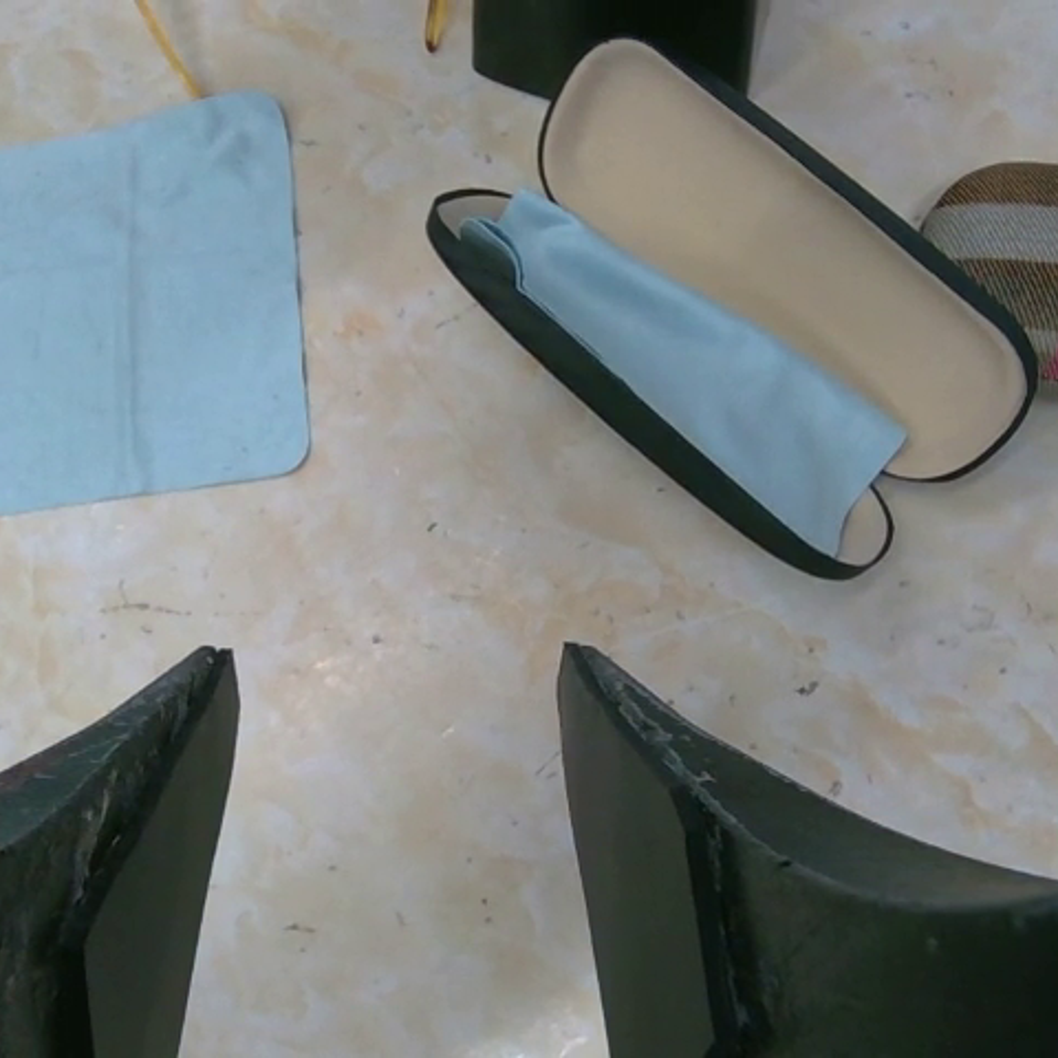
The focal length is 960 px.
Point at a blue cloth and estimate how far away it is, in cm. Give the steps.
Location: (761, 408)
Endpoints: (507, 207), (863, 492)
Size in the image = √((863 - 507)² + (492 - 207)²) = 456 px
True size ≈ 13.7 cm
Distance from the camera = focal length × true size / size in the image = 960 × 13.7 / 456 = 28.8 cm
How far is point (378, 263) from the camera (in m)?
0.32
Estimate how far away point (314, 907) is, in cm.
29.6
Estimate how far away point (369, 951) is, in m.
0.29
